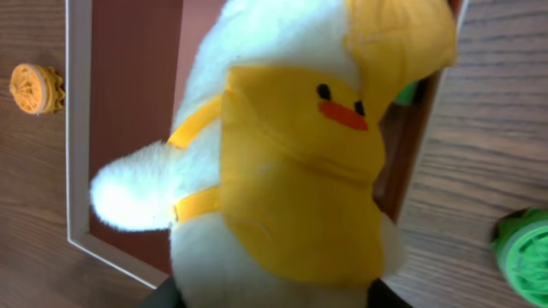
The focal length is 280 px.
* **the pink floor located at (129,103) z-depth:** 20.4 centimetres
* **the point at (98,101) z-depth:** 18.2 centimetres
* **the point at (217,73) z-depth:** 8.1 centimetres
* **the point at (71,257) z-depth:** 34.9 centimetres
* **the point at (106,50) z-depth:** 17.7 centimetres
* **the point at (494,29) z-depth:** 15.5 centimetres
